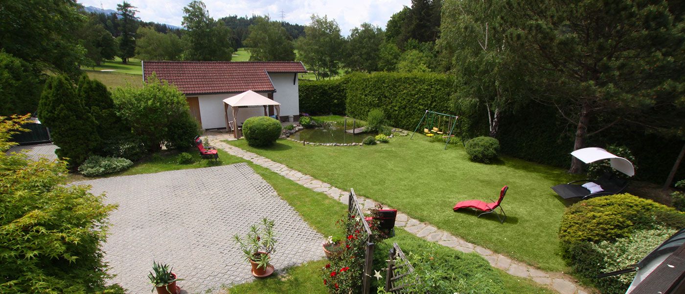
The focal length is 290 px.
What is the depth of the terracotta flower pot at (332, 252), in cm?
494.5
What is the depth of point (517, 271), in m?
5.371
